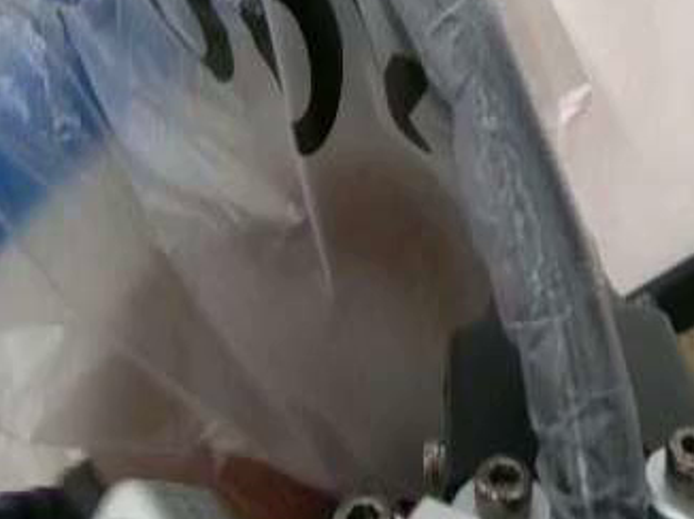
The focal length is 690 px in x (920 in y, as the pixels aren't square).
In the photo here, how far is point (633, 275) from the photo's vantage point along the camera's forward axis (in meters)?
0.488

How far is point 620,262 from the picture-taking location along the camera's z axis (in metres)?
0.482

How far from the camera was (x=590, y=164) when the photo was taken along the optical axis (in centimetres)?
44.4

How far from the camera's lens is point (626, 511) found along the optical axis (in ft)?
0.280

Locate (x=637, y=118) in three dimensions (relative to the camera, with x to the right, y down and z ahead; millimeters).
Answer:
(187, -69, 424)

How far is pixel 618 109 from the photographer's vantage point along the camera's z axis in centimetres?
42.3

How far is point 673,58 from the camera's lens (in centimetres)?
40.4

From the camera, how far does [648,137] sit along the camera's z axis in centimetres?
43.1

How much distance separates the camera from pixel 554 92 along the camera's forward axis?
15.19 inches

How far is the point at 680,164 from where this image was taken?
0.442m

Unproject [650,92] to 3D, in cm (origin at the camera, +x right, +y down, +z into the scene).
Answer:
(19.2, -8.0, 41.6)
